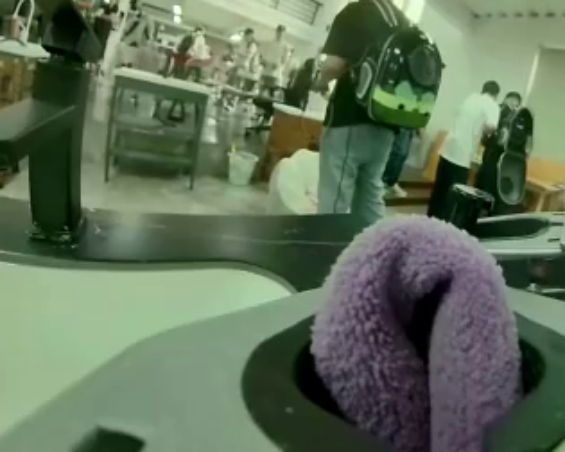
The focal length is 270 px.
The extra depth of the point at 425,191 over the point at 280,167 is 1.39 meters.
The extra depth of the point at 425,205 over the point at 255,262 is 2.74 meters.
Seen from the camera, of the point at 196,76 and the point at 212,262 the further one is the point at 196,76.
